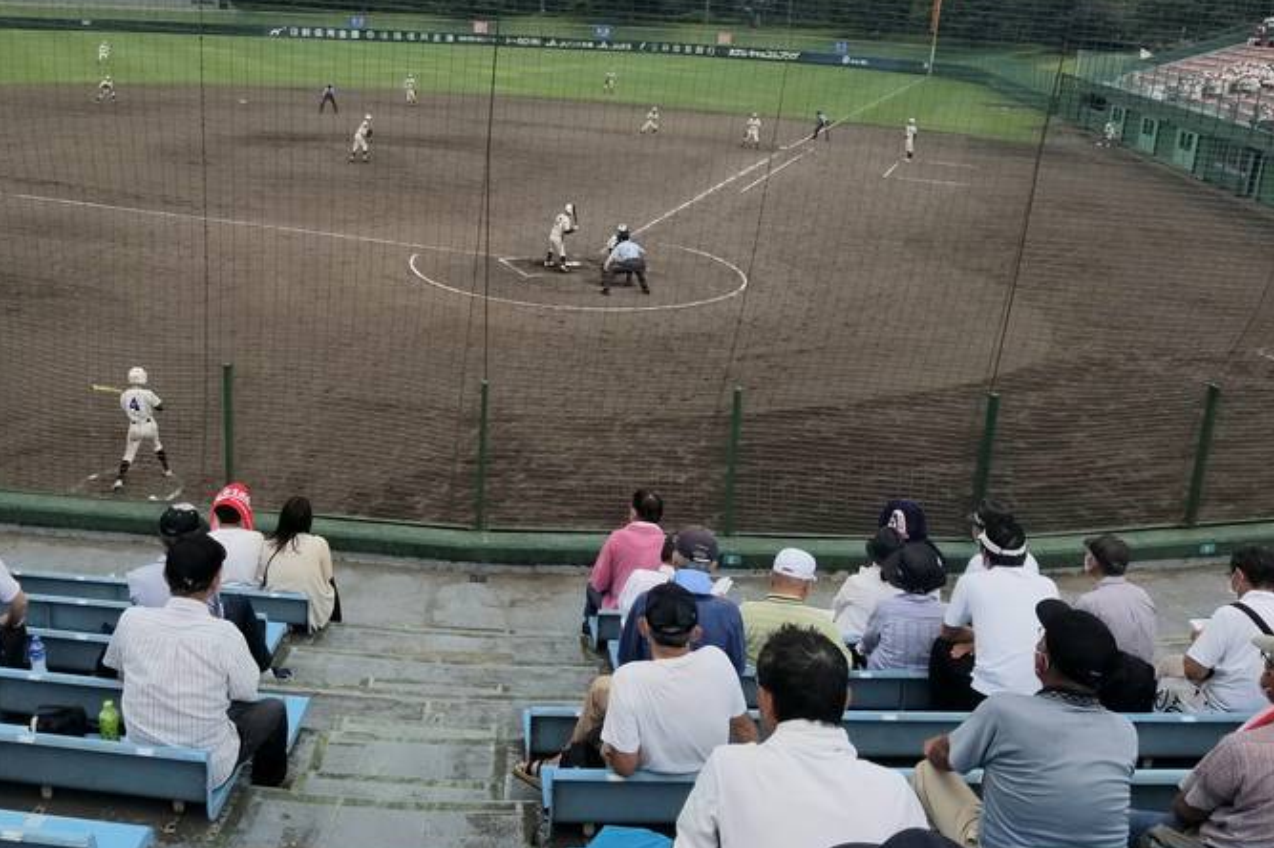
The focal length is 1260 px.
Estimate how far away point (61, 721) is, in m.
4.75
